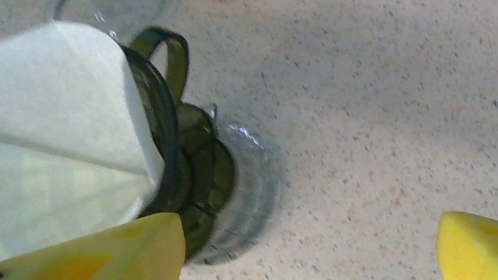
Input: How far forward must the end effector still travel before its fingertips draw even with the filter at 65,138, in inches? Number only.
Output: 2.9
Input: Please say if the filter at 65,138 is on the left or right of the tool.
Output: left
